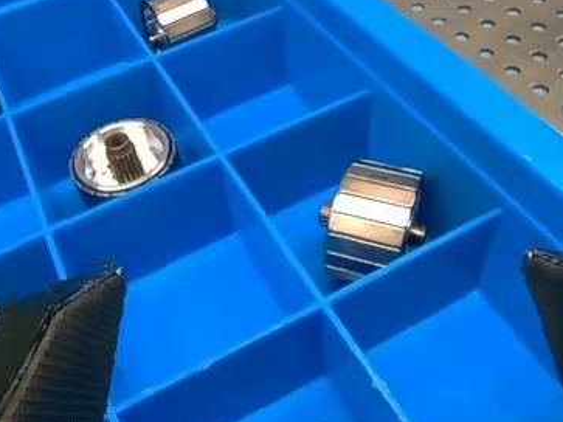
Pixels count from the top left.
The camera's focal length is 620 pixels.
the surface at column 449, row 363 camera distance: 16 cm
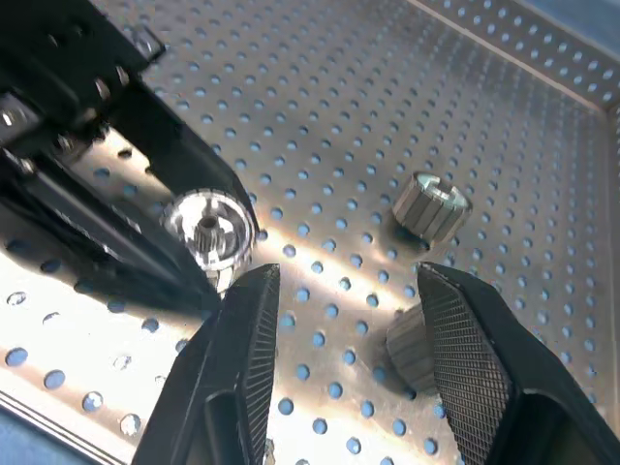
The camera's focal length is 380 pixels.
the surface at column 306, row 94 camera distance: 28 cm
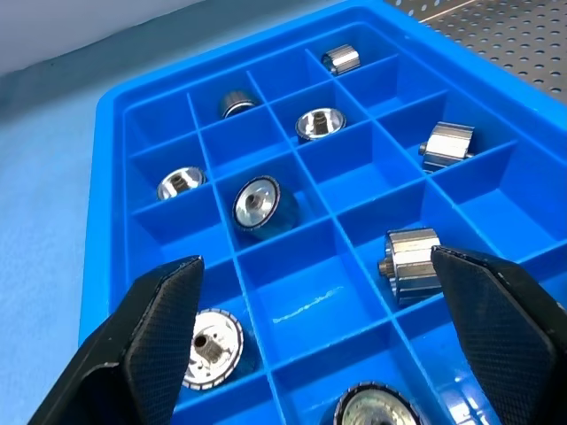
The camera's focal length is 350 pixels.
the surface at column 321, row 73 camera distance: 26 cm
